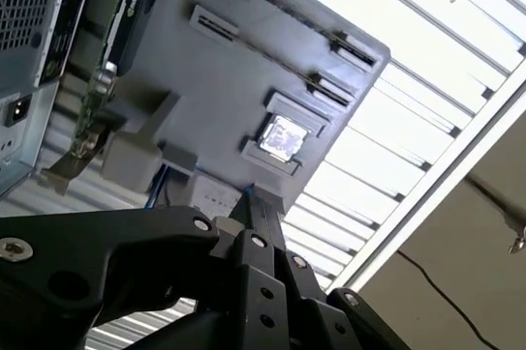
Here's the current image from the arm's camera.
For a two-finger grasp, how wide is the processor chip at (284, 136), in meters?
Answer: approx. 0.036 m
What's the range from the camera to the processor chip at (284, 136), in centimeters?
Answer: approx. 33.9 cm
